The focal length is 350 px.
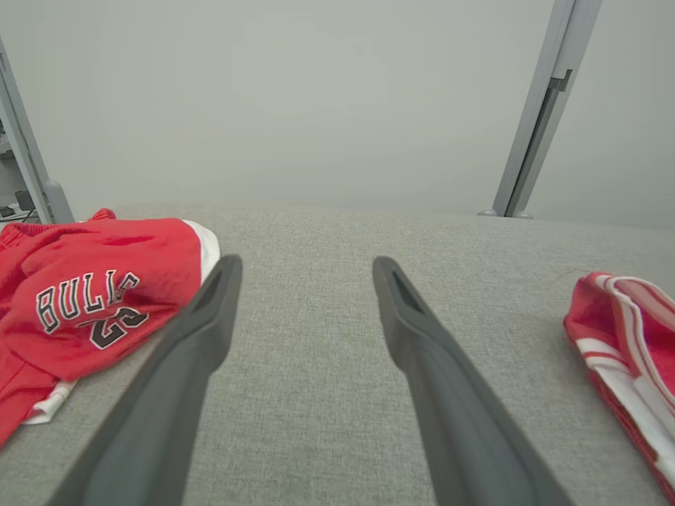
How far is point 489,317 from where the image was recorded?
0.814 ft

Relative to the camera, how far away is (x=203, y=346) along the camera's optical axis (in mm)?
74

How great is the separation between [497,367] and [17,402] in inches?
10.60

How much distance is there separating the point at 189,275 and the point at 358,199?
52.1cm

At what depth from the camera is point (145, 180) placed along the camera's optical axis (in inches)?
28.24

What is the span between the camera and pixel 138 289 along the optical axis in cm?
19.9

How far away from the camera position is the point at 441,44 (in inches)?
21.66

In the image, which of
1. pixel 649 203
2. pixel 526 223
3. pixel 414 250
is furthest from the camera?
pixel 649 203

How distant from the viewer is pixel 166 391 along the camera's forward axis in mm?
62

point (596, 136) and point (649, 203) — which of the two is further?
point (649, 203)

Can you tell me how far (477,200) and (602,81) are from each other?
10.75 inches

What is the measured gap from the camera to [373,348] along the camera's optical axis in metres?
0.221

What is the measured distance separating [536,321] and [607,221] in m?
0.616

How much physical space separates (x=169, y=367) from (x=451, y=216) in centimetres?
38.1

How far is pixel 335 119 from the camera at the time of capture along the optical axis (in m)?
0.625

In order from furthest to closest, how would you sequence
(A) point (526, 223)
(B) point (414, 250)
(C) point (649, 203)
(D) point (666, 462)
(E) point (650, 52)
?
(C) point (649, 203)
(E) point (650, 52)
(A) point (526, 223)
(B) point (414, 250)
(D) point (666, 462)

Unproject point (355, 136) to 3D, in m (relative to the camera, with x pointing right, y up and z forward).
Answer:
(0.034, 0.218, 0.640)

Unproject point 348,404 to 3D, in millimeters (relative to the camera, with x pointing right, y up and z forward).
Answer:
(6, -82, 189)

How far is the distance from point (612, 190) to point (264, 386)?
763mm

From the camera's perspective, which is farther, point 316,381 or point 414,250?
point 414,250

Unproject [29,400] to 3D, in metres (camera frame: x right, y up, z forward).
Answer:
(-0.164, -0.079, 0.170)

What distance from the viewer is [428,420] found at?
0.226ft

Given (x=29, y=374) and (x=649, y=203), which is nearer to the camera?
(x=29, y=374)
